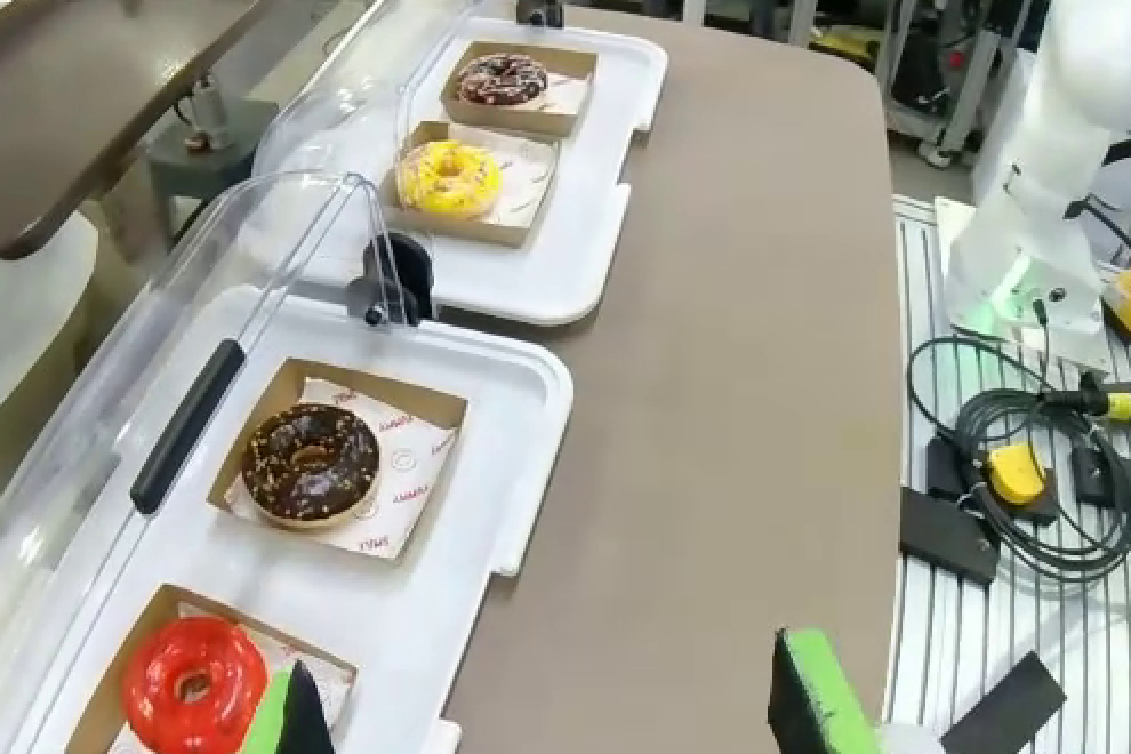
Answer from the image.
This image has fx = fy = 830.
If the chocolate donut @ (309, 460) were shoved to the left across the picture, would it head toward the middle or the edge?
Answer:
the edge
Working up from the photo's lower edge, would the chocolate donut @ (309, 460) be met later than the red donut @ (193, 686)?
Answer:
yes
